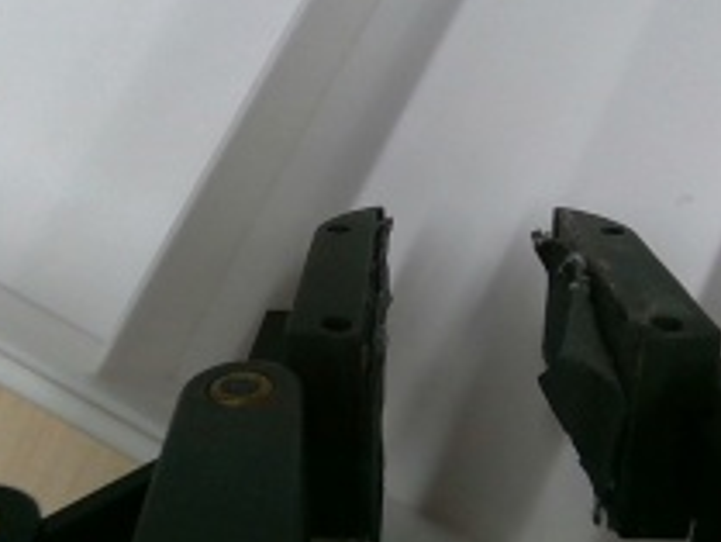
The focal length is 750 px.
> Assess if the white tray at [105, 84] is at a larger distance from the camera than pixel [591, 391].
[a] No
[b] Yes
[b] Yes
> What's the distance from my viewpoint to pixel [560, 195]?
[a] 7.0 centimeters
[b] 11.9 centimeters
[b] 11.9 centimeters
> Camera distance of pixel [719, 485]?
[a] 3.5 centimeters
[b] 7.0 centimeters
[b] 7.0 centimeters
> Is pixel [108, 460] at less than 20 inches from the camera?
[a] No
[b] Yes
[b] Yes
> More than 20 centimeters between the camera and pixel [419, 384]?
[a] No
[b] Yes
[a] No
